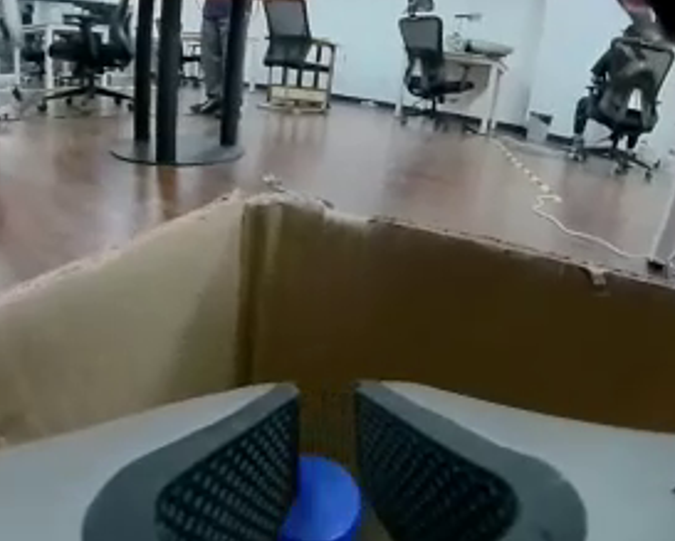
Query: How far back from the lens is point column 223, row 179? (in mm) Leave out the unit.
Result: 1144
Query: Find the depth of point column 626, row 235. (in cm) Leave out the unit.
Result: 115.1
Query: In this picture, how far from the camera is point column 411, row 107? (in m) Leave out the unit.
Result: 3.355
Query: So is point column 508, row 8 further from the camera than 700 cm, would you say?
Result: no
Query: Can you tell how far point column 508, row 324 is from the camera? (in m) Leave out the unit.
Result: 0.173
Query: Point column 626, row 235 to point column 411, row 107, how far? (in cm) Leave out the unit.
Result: 267.4
